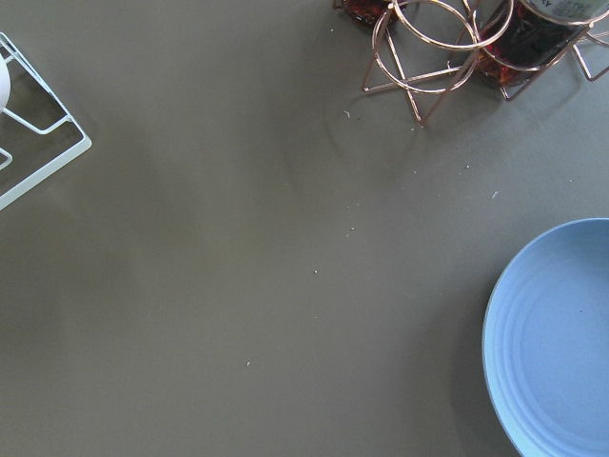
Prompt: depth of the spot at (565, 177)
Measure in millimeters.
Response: It's about 404 mm away.

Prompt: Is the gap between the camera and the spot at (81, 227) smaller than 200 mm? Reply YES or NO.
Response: NO.

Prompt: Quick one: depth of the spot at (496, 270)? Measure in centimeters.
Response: Roughly 38.2 cm.

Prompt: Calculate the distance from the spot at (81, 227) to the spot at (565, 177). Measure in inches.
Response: 16.8 in

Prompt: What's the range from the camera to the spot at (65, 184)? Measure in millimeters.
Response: It's about 370 mm away.

